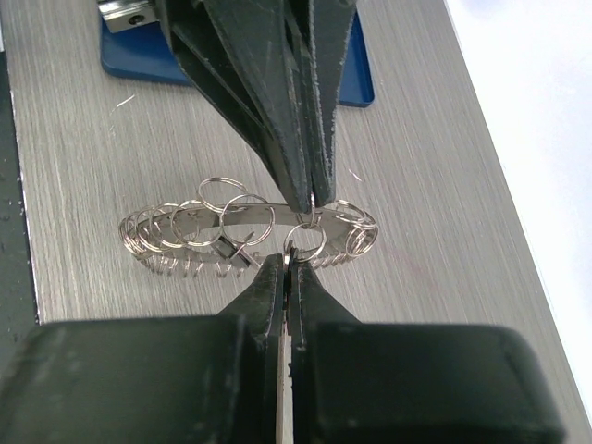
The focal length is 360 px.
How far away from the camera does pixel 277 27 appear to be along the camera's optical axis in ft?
0.300

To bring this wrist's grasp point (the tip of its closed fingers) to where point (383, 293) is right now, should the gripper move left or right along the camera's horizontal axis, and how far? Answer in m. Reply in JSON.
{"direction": "right", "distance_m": 0.113}

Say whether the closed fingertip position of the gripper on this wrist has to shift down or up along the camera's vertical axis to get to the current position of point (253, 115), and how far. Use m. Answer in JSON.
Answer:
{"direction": "up", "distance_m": 0.055}

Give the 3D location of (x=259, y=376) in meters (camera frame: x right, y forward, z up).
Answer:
(-0.005, 0.052, -0.022)

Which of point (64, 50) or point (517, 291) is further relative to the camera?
point (517, 291)

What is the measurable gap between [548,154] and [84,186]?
2.222 feet

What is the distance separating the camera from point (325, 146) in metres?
0.125

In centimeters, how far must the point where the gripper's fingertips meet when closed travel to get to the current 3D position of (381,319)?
34.1

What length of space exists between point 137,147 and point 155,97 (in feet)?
0.214

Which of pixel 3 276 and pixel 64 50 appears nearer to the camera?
pixel 3 276

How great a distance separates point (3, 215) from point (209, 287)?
0.631ft

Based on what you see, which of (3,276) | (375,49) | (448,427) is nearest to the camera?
(448,427)

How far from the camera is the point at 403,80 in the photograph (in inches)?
23.06

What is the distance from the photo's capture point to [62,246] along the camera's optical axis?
328 millimetres

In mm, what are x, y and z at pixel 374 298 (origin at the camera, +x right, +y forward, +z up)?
(97, 458, -97)

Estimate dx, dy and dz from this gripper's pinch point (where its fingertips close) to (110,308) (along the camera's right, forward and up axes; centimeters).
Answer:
(-17.0, 18.3, -6.2)

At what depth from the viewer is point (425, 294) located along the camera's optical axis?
0.494m

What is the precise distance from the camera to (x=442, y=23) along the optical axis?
67.3 cm

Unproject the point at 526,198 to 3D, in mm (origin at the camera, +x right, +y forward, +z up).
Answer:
(405, 633, 41)

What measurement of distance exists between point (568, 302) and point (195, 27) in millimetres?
714

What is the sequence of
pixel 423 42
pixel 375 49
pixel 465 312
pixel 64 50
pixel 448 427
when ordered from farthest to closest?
pixel 423 42 > pixel 375 49 > pixel 465 312 > pixel 64 50 > pixel 448 427

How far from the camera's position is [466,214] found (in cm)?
57.0

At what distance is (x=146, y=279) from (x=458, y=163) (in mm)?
500

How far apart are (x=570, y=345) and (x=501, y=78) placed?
1.557 ft

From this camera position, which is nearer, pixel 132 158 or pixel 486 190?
pixel 132 158

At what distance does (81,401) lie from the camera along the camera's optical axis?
1.19 inches

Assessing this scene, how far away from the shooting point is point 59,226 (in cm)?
33.1
